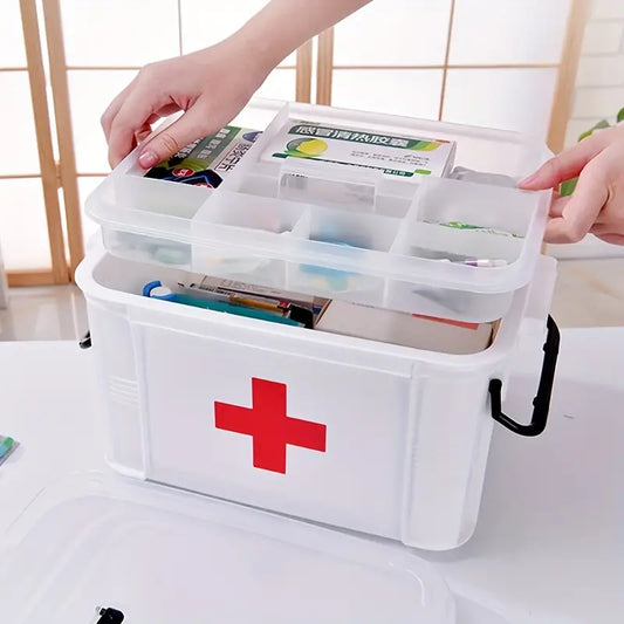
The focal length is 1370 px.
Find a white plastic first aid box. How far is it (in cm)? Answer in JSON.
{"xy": [319, 379], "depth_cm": 90.2}
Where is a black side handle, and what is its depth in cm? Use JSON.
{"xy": [541, 390], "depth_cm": 91.9}
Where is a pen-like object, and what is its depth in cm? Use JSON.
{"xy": [214, 304], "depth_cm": 96.3}
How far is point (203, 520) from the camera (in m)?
0.981
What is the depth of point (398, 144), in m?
1.042
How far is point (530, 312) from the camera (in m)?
0.952
